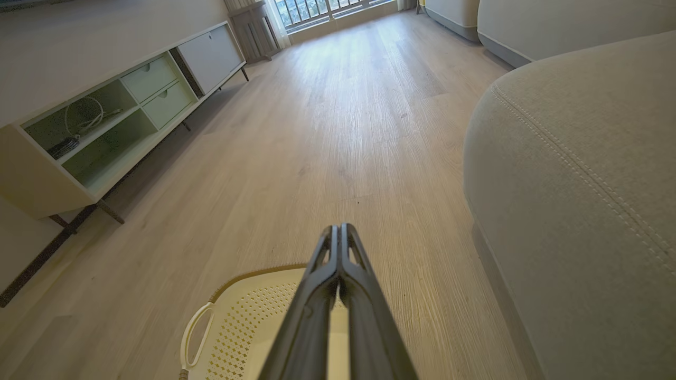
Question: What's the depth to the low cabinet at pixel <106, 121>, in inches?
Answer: Roughly 47.5 in from the viewpoint.

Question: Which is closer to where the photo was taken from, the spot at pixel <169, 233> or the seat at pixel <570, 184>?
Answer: the seat at pixel <570, 184>

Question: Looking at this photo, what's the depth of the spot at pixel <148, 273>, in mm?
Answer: The camera is 850 mm from the spot at pixel <148, 273>.

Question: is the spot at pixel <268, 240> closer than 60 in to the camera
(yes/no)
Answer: yes

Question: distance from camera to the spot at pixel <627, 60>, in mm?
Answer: Close to 285 mm.

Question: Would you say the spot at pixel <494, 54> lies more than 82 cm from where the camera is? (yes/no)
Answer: yes

